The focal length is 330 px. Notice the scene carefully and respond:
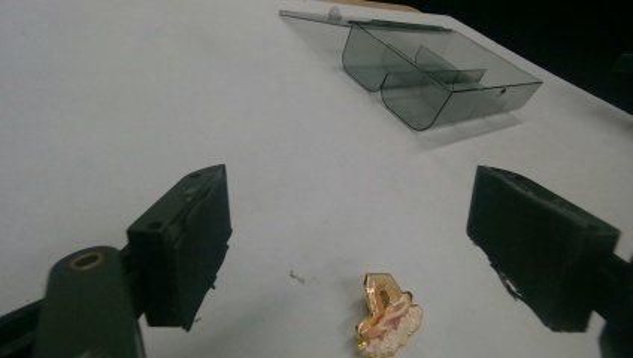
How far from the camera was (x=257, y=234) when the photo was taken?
6.14 inches

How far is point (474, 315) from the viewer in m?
0.159

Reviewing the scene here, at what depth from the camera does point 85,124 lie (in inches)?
6.95

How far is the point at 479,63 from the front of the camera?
0.389 meters

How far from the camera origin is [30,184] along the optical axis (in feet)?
0.466

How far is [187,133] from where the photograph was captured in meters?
0.194

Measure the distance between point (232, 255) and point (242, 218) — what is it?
22 millimetres

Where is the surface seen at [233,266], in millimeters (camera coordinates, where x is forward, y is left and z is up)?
(141, 36, -38)

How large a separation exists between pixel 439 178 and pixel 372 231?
8.7 centimetres

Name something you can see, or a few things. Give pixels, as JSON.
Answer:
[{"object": "smoky clear compartment box", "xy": [435, 76]}]

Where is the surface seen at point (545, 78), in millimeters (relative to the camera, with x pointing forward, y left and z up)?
(546, -389, 172)

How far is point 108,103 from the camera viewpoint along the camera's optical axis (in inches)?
7.65

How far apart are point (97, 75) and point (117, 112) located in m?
0.044

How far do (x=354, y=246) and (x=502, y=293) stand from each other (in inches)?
3.36

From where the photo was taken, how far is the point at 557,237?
0.068 m

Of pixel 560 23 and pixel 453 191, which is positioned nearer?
pixel 453 191

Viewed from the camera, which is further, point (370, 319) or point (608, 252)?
point (370, 319)

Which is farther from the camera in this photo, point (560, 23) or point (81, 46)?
point (560, 23)
